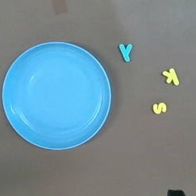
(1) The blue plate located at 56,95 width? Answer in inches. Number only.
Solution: 7.9
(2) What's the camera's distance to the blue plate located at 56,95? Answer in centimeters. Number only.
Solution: 58.7
